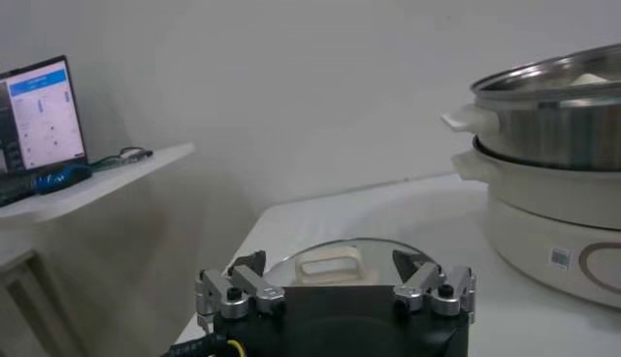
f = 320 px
Estimate how far from the lens the surface at (526, 129) is. I need it in cm. Roughly is fine. Spell it out. Answer: thirty centimetres
Now determine: the surface at (421, 33) or the surface at (255, 146), which is farther from the camera? Answer: the surface at (255, 146)
Given the surface at (92, 273) and the surface at (416, 87), return the one farther from the camera. Answer: the surface at (92, 273)
Say which is nearer to the lens: the surface at (170, 116) or the surface at (442, 206). Answer: the surface at (442, 206)
